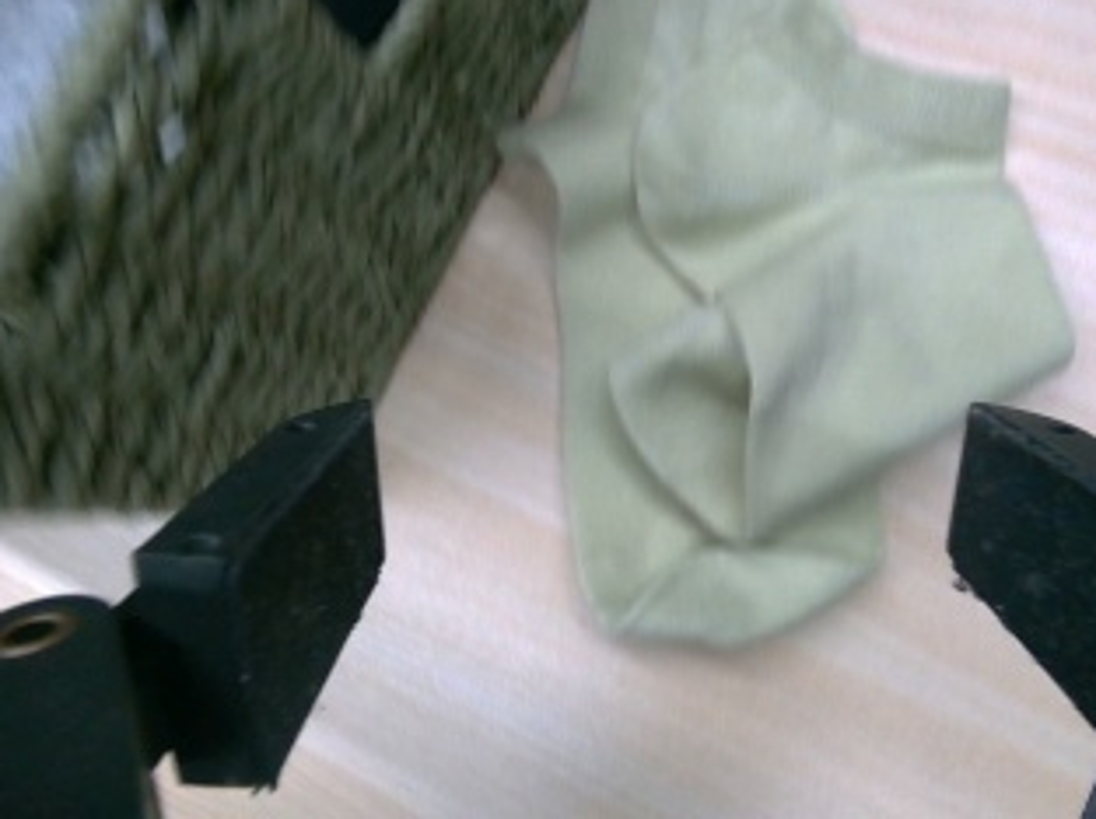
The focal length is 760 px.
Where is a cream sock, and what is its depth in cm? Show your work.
Position in the image: (807, 285)
Edge pixels: (564, 330), (1037, 252)
Span in pixels = √((1037 - 564)² + (330 - 252)²) = 479 px
Actual span ≈ 11.9 cm
Distance from the camera = focal length × actual span / span in pixels = 760 × 11.9 / 479 = 18.9 cm
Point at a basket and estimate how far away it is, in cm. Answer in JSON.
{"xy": [176, 295], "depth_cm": 11.9}
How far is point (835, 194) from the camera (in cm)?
19.4
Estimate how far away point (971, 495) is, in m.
0.092
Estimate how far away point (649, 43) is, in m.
0.205
